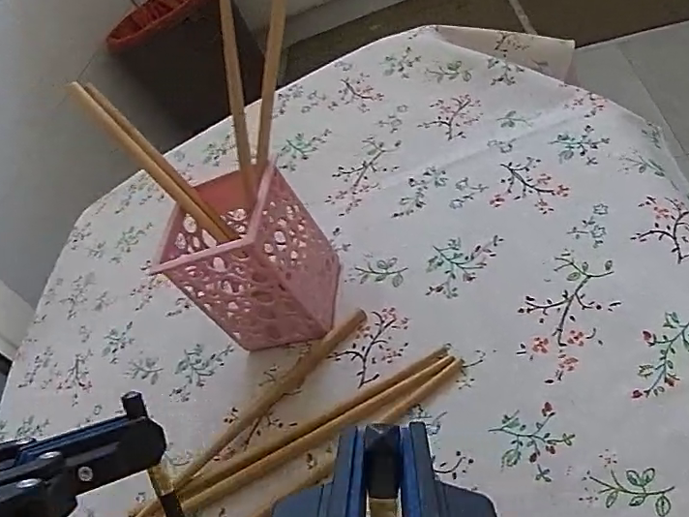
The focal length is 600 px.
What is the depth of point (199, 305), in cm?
36.3
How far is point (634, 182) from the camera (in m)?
0.356
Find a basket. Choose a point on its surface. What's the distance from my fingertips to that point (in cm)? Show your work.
Where the fingertips would meet: at (388, 463), depth ~ 12.9 cm
Basket: at (267, 286), depth ~ 34.5 cm
Ahead = object depth - fingertip depth = 34.5 - 12.9 = 21.6 cm
Right of the fingertips ~ -6.9 cm
Down from the fingertips ~ -4.4 cm
Total distance = sqrt(ahead**2 + right**2 + down**2) = sqrt(21.6**2 + (-6.9)**2 + (-4.4)**2) = 23.1 cm
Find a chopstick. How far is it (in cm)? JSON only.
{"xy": [267, 103], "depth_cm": 32.7}
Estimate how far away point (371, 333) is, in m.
0.372
